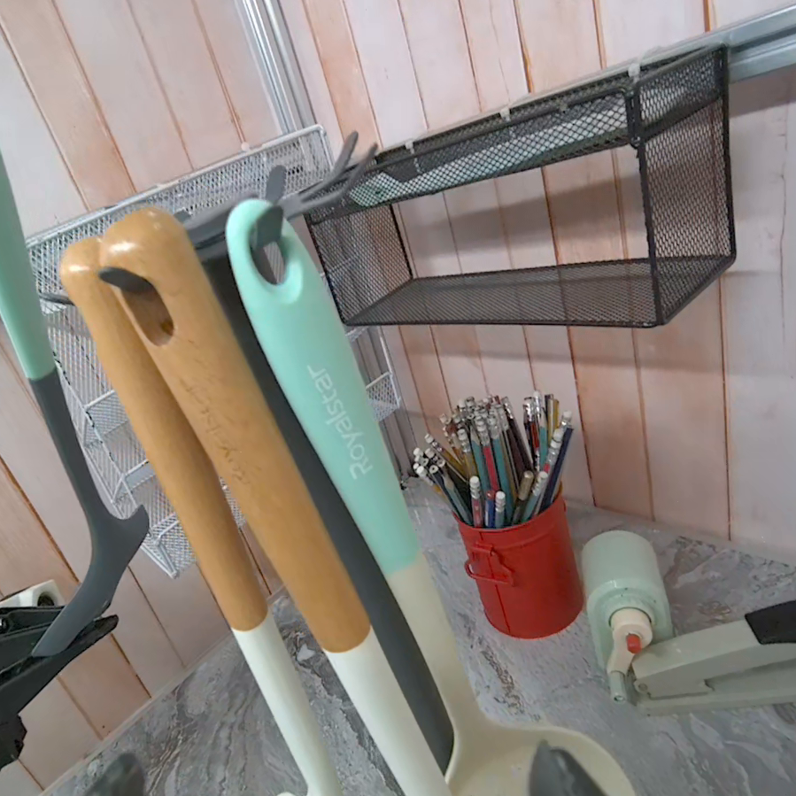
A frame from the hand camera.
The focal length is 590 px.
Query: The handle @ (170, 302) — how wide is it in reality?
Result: 0.8 inches
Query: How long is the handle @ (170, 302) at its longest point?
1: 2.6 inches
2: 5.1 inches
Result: 2
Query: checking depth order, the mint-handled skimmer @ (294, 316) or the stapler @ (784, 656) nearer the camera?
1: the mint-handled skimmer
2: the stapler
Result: 1
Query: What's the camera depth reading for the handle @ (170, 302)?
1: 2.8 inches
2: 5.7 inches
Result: 2
